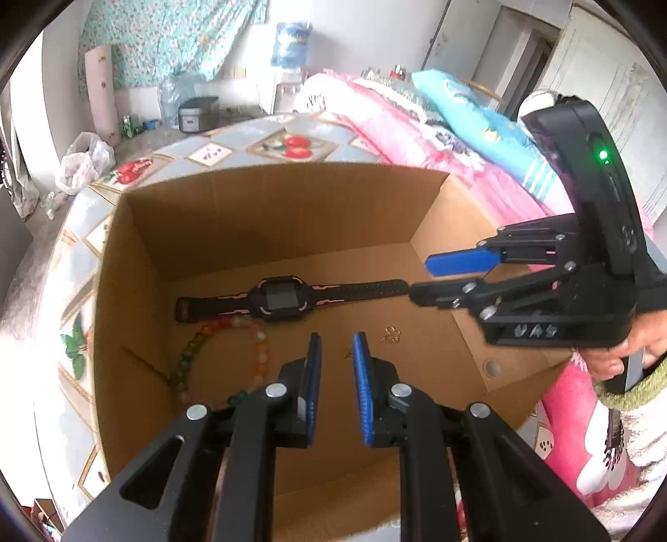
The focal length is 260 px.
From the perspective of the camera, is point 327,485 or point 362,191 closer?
point 327,485

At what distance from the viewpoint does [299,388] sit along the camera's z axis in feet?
0.262

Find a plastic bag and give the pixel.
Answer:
[84, 163]

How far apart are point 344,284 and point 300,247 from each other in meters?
0.056

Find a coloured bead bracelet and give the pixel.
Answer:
(221, 359)

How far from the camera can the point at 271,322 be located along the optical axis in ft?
0.711

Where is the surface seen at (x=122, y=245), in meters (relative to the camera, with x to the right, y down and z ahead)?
(-0.134, -0.023, 0.121)

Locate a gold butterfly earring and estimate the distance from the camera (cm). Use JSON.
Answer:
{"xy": [391, 334], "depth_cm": 23.8}

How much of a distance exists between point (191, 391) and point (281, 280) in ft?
0.411

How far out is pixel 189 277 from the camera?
8.45 inches

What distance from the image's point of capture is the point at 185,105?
1.099 m

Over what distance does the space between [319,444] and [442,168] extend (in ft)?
1.521

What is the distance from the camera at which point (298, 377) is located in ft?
0.284

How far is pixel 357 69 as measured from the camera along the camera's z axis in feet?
5.252

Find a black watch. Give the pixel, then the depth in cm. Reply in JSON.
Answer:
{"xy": [284, 296], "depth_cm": 22.0}

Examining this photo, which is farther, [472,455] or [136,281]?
[136,281]

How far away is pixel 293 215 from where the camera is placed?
210 millimetres

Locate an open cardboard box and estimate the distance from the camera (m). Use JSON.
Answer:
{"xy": [271, 217], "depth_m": 0.201}

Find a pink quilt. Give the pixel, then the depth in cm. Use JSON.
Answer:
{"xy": [417, 125], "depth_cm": 51.4}

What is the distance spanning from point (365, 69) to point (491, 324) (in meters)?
2.367

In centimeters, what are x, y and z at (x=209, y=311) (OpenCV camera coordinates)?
(-10.8, 2.6, 20.5)

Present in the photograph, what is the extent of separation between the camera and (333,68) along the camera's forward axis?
1527mm

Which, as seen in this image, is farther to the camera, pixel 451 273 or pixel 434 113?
pixel 434 113
